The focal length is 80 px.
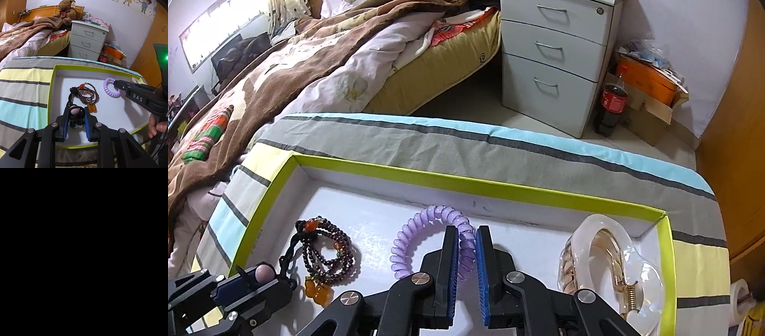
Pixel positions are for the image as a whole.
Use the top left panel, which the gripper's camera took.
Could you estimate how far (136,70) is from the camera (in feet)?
3.311

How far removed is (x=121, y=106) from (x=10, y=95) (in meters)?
0.254

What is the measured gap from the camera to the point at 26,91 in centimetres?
13.5

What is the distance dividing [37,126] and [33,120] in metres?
0.014

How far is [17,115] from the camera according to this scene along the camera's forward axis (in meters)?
0.098

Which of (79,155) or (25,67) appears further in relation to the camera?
(25,67)

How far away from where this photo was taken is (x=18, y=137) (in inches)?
2.88

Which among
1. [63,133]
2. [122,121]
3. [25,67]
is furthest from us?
[25,67]

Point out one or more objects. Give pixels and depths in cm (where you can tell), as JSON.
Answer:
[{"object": "purple spiral hair tie", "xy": [107, 90]}, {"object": "pink bead", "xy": [75, 111], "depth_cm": 10.9}, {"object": "dark red bead bracelet", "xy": [87, 94]}, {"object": "striped cloth", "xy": [19, 90], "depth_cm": 12.9}, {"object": "light blue coil", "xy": [135, 137]}]

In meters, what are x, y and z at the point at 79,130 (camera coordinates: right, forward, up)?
(-0.006, 0.115, -0.076)

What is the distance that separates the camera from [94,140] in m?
0.061

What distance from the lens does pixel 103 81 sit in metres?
0.207

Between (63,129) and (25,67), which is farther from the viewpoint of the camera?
(25,67)

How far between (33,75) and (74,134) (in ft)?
0.523

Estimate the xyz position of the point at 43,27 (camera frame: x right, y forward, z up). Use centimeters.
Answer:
(-32.9, 49.6, 50.2)

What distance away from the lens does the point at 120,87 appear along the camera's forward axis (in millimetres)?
171

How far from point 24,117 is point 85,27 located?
88.8cm

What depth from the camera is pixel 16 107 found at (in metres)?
0.106
